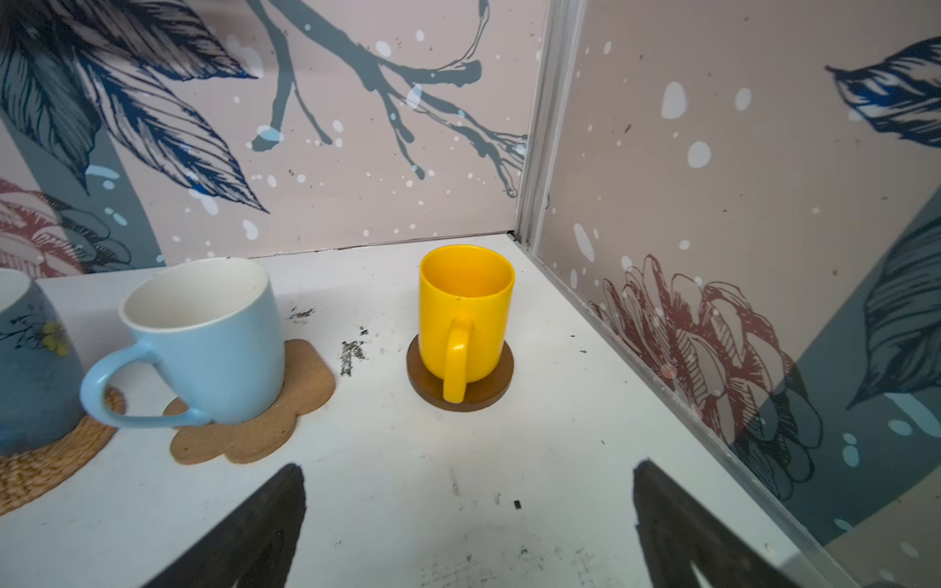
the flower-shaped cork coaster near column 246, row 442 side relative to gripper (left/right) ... left
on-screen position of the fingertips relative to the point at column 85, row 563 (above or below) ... above
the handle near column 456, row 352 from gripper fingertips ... 13.7 cm
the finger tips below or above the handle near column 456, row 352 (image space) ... below
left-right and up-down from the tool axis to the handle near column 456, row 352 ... left by 1.0 cm, then down by 5.1 cm
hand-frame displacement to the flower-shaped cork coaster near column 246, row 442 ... left by 17.2 cm, then down by 12.4 cm, then forward by 11.5 cm
